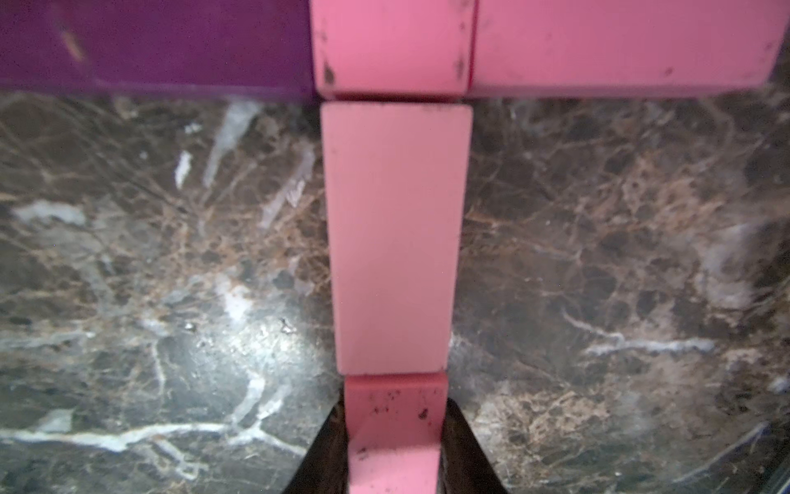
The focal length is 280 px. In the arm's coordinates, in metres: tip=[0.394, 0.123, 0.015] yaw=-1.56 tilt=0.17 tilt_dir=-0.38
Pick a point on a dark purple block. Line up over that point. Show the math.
Dark purple block: at (170, 43)
Where the gripper would land: (393, 412)
Offset right in the picture ≈ -0.041 m
Offset up in the picture ≈ 0.094 m
Picture right, in the arm's axes = (cos(yaw), sin(yaw)) = (cos(-1.56), sin(-1.56)) = (0.011, -1.000)
Picture up, in the arm's axes = (-sin(yaw), cos(yaw)) = (1.000, 0.011)
Move = offset right × picture right + offset up × picture up = -0.041 × (0.011, -1.000) + 0.094 × (1.000, 0.011) = (0.094, 0.042) m
Goal = tip + move = (0.394, 0.123) + (0.094, 0.042) = (0.488, 0.165) m
Distance to move = √(0.094² + 0.042²) = 0.103 m
Lined up to begin with (within 0.02 m)? 0.103 ≥ 0.02, so no
